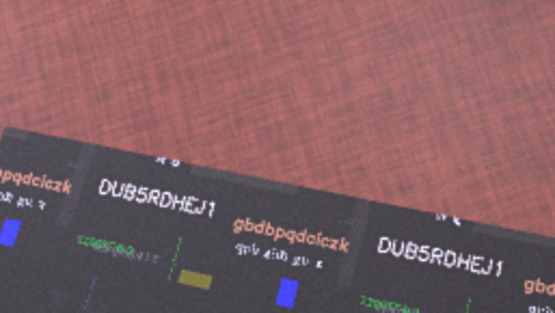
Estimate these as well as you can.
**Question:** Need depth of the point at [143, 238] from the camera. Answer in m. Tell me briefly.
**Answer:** The camera sees the point at [143, 238] at a depth of 0.238 metres.

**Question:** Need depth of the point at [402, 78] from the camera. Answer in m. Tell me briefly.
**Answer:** The camera sees the point at [402, 78] at a depth of 0.259 metres.

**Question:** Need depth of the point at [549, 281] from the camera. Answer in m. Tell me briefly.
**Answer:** The camera sees the point at [549, 281] at a depth of 0.219 metres.

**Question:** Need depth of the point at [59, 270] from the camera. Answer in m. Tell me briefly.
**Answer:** The camera sees the point at [59, 270] at a depth of 0.240 metres.

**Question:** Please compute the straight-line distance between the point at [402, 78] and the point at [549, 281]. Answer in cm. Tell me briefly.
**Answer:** The real-world distance between the point at [402, 78] and the point at [549, 281] is approximately 6.4 centimetres.

